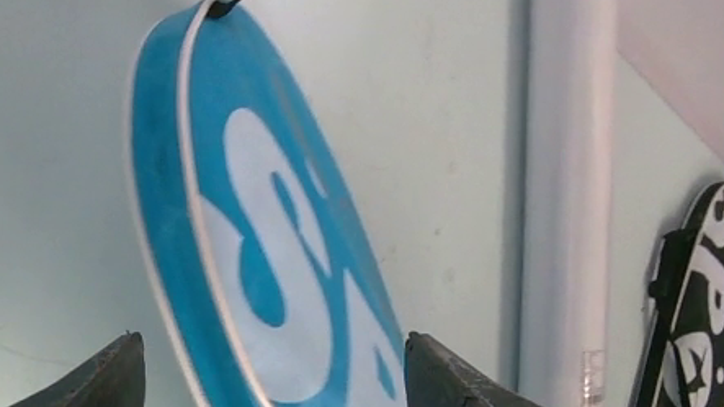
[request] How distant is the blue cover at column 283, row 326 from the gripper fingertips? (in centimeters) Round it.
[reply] roughly 6 cm
